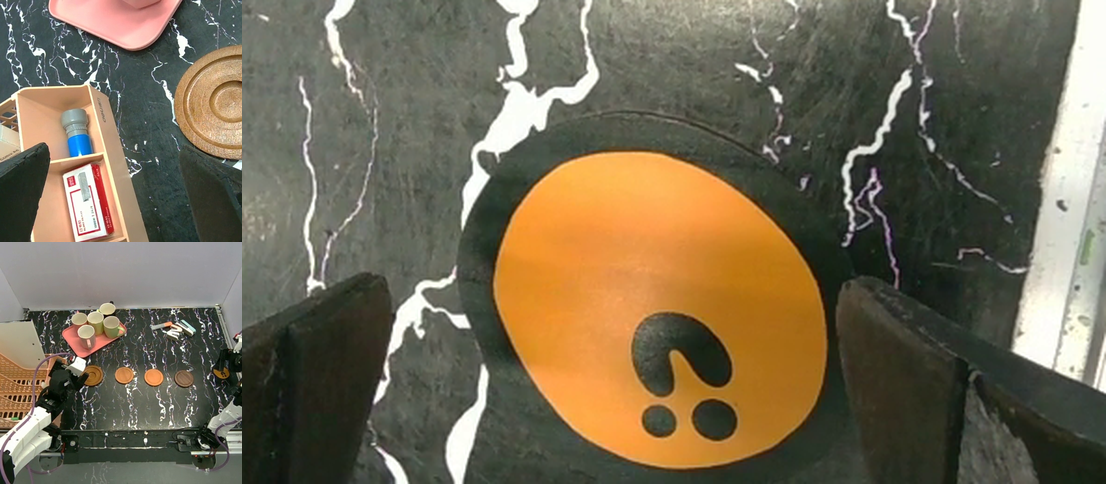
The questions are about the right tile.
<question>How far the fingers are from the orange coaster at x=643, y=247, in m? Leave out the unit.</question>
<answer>0.024</answer>
